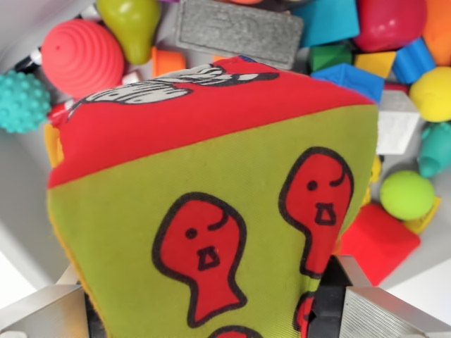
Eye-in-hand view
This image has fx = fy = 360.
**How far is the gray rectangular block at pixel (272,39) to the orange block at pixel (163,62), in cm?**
11.8 cm.

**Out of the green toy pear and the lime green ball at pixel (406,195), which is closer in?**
The green toy pear.

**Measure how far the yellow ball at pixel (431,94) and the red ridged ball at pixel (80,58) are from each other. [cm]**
37.2 cm.

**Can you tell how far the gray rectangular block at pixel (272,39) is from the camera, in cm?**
36.0 cm.

